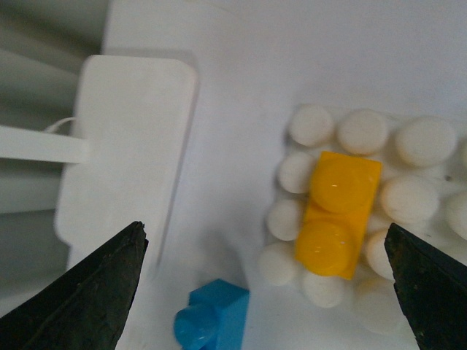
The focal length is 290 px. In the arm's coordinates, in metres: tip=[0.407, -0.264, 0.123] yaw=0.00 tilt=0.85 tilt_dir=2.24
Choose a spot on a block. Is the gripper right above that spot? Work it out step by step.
Block: pixel (336, 216)
Where the gripper would land: (319, 225)
Offset right in the image ≈ 0.005 m
Offset up in the image ≈ 0.005 m
Image right, in the arm's axes = (cos(yaw), sin(yaw)) = (cos(0.00), sin(0.00)) = (1.000, 0.000)
Image up, in the arm's axes = (-sin(yaw), cos(yaw)) = (0.000, 1.000)
Move = offset right · image right + offset up · image up = 0.005 · (1.000, 0.000) + 0.005 · (0.000, 1.000) = (0.005, 0.005) m
Target = tip + move = (0.407, -0.264) + (0.005, 0.005) = (0.412, -0.259) m
Distance to move = √(0.005² + 0.005²) = 0.007 m
Lined up (within 0.02 m)? 0.007 < 0.02, so yes
